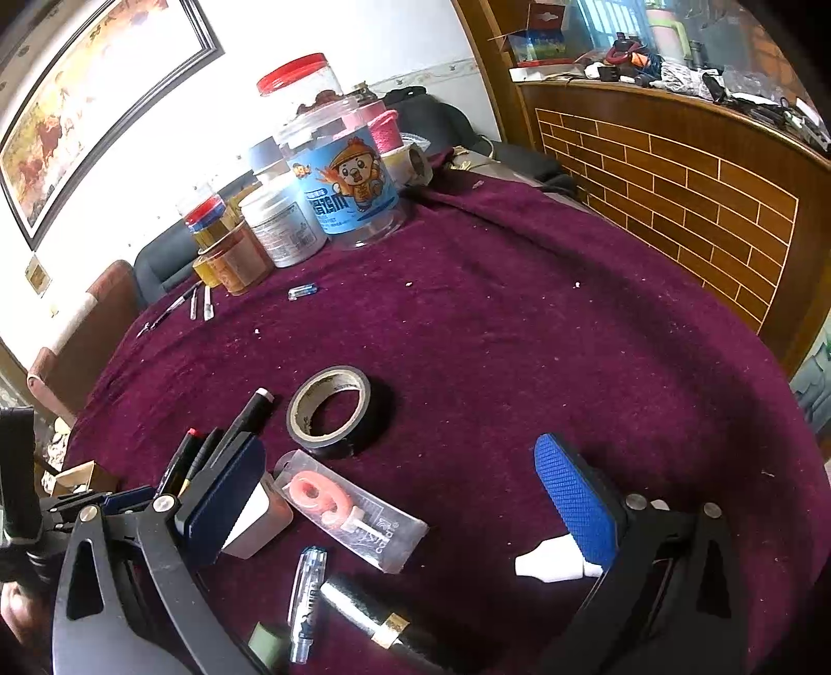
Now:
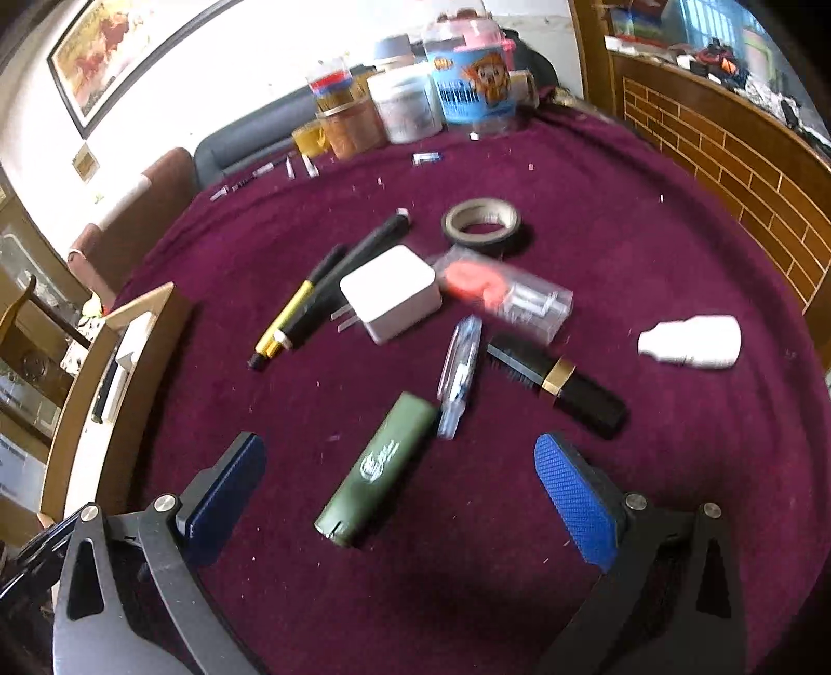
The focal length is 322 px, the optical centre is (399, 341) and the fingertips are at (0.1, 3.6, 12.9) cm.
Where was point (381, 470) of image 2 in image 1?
out of view
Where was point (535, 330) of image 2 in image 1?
[381, 558]
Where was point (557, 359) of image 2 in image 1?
[393, 609]
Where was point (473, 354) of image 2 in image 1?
[316, 588]
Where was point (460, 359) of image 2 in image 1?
[305, 590]
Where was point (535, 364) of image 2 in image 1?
[370, 610]
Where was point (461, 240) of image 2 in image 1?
[304, 441]
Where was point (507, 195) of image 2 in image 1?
[377, 336]
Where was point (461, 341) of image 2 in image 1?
[306, 571]
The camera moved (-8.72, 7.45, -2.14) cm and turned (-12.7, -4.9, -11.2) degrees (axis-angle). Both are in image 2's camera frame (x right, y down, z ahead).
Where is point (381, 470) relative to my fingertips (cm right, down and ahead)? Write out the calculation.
In image 1: out of view, so can't triangulate
Depth ~ 13.7 cm
Right of the camera ~ -0.8 cm
Down from the camera ~ 5.9 cm
Offset = (right, down, depth) - fingertips = (-0.8, 5.9, 13.7) - (0.1, 3.6, 12.9) = (-0.9, 2.3, 0.8) cm
Between the fingers? no
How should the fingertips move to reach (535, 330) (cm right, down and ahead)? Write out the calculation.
In image 1: (381, 558)
Lens distortion: too large to triangulate
Depth ~ 15.9 cm
Right of the camera ~ 7.2 cm
Down from the camera ~ -0.6 cm
Offset = (right, down, depth) - fingertips = (7.2, -0.6, 15.9) - (0.1, 3.6, 12.9) = (7.1, -4.2, 3.0) cm
Between the fingers? no
